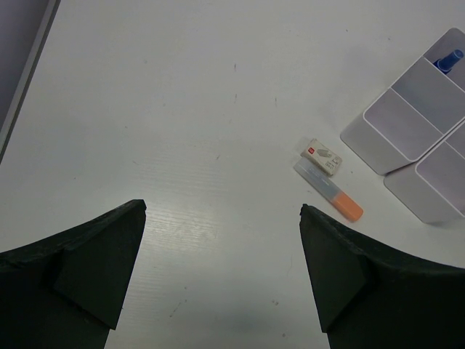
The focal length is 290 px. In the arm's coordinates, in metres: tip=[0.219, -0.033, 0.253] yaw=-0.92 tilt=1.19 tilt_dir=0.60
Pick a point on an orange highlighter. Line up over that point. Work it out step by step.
Orange highlighter: pixel (306, 169)
Spot straight below the gripper: (204, 244)
Gap right in the image ≈ 0.142 m
Gap up in the image ≈ 0.108 m
Image right, in the arm's axes = (cos(yaw), sin(yaw)) = (cos(-0.92), sin(-0.92)) = (0.606, -0.796)
Image up, in the arm's axes = (-sin(yaw), cos(yaw)) = (0.796, 0.606)
Move = gap right × image right + gap up × image up = 0.142 × (0.606, -0.796) + 0.108 × (0.796, 0.606) = (0.172, -0.048) m
Target = tip + move = (0.219, -0.033) + (0.172, -0.048) = (0.391, -0.081) m
Length of the move = √(0.172² + (-0.048)²) = 0.179 m
Lined up before moving (within 0.02 m)? 0.179 ≥ 0.02, so no
